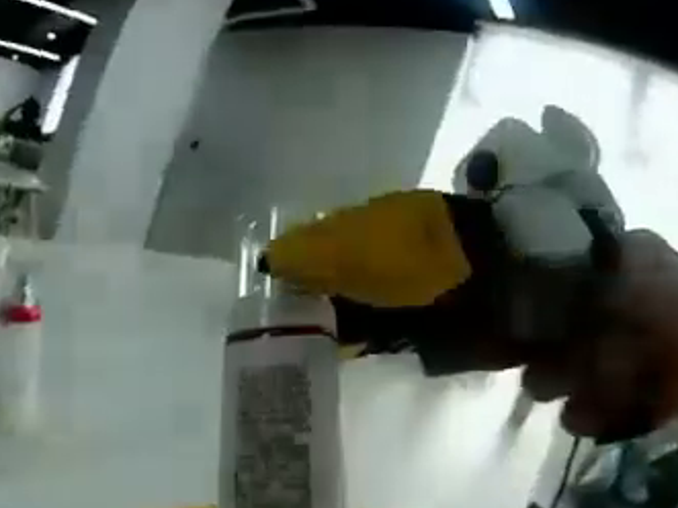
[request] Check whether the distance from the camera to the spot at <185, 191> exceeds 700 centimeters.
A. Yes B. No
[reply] B
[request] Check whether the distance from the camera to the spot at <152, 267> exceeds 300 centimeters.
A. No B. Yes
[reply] A
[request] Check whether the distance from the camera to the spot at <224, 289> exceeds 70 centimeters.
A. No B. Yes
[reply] B
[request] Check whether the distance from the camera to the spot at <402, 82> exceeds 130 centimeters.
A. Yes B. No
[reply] A
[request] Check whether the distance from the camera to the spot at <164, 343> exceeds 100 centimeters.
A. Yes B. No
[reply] B
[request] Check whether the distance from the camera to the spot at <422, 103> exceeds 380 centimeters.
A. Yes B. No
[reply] B
